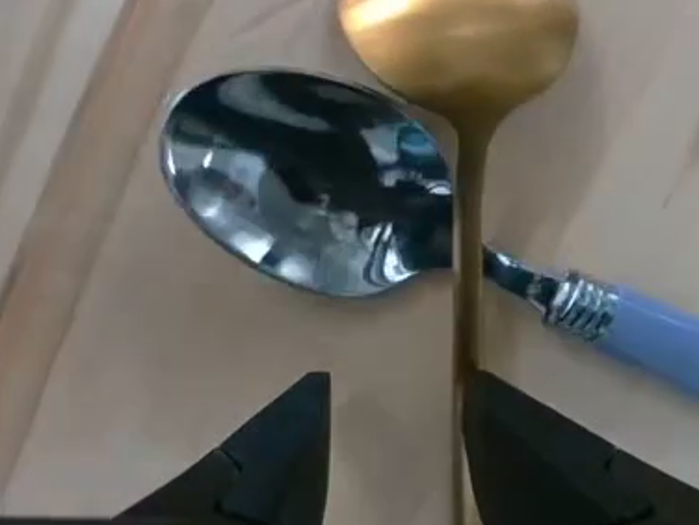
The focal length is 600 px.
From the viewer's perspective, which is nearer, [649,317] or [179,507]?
[179,507]

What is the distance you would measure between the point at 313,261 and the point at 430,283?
0.077 ft

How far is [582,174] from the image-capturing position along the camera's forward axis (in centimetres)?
11.4

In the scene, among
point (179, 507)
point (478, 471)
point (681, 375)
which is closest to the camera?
point (179, 507)

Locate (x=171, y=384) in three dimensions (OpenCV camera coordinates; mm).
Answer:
(-32, 22, 108)

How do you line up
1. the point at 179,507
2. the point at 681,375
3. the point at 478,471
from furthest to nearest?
the point at 681,375 → the point at 478,471 → the point at 179,507

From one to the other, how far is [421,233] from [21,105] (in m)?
0.069

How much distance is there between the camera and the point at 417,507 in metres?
0.119

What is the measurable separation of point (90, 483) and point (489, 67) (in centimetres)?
10.0

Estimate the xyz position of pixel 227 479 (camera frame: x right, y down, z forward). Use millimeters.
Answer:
(-13, 24, 65)

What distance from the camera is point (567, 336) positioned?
0.118 meters

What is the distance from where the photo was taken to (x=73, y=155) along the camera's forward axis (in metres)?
0.100

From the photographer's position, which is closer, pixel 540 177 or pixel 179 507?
pixel 179 507

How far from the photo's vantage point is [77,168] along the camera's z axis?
0.329 ft

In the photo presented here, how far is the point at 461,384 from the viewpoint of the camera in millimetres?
114

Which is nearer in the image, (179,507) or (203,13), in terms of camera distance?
(179,507)

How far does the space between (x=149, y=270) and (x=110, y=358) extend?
0.017 meters

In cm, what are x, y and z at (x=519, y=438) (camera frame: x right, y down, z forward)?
(2.2, 2.3, 7.8)

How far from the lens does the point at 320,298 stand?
0.110 meters

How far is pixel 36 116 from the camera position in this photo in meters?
0.098

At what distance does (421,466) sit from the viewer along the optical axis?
0.385 ft

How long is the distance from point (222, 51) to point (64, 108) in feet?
0.090

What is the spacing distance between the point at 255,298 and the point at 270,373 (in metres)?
0.014
